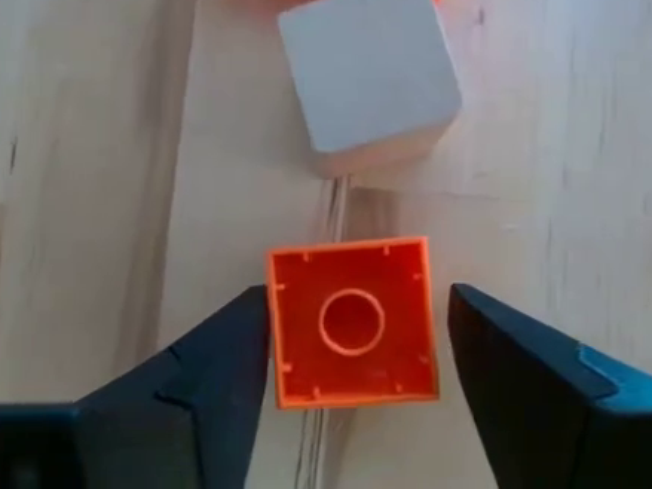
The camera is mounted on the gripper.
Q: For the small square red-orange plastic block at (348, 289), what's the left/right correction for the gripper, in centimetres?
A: left 0.4
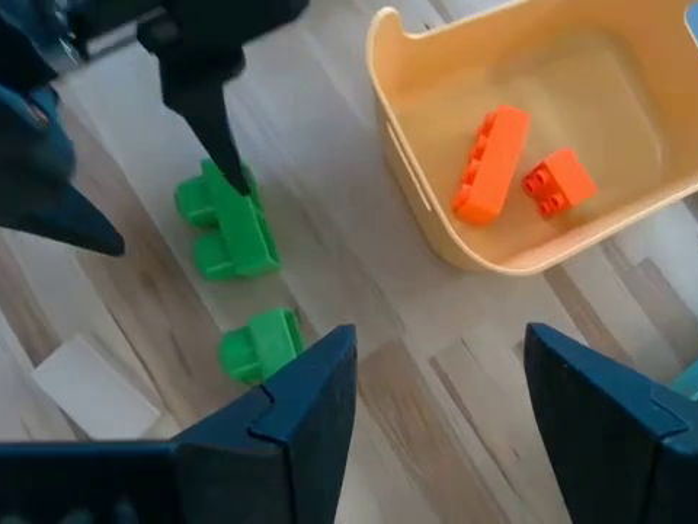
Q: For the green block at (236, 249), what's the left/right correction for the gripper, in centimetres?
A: left 9.5
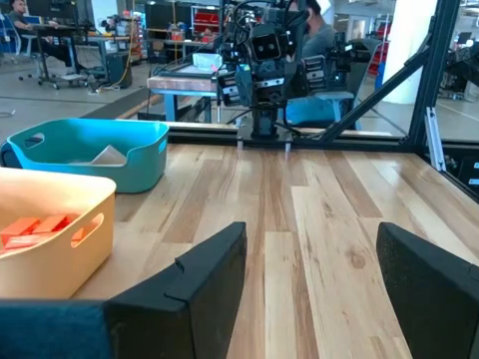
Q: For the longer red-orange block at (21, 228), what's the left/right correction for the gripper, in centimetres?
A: left 29.3
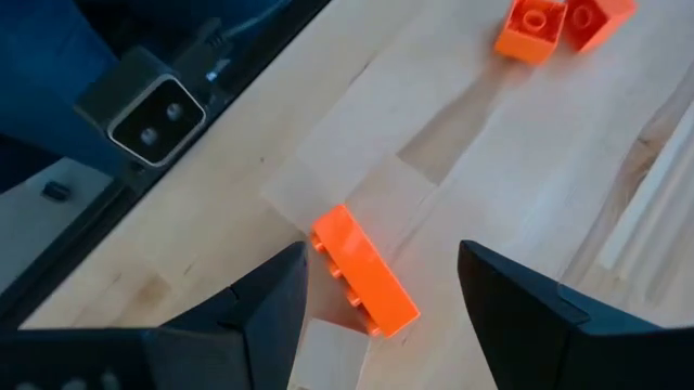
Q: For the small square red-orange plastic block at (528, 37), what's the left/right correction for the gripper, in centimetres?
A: right 9.3
